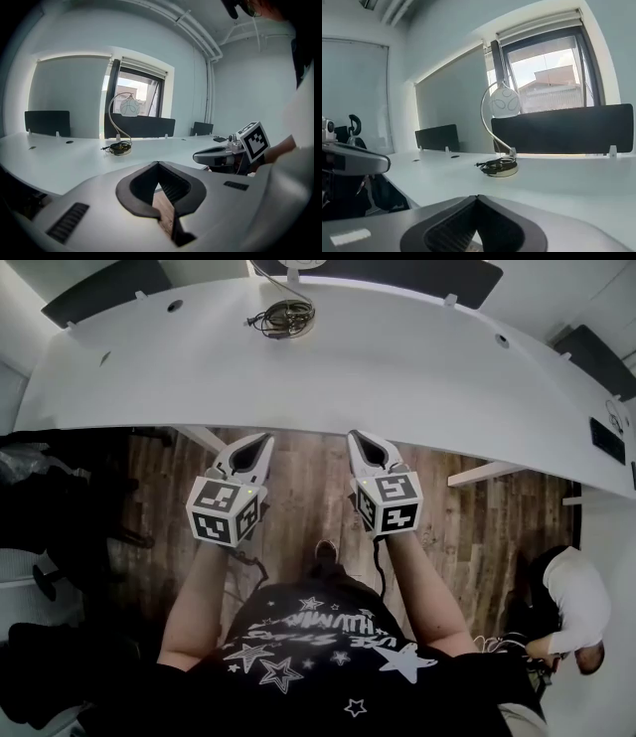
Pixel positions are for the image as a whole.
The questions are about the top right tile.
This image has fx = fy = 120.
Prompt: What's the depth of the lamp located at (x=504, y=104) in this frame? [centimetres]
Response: Roughly 43.5 cm.

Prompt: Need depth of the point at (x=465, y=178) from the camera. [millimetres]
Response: 495 mm from the camera.

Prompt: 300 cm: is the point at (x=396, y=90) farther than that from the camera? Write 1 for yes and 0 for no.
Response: 0

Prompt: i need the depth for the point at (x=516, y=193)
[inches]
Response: About 12.9 in from the camera.

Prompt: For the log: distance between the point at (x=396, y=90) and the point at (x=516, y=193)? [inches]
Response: 74.5 in or so.

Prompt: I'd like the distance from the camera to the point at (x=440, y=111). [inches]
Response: 54.6 in or so.

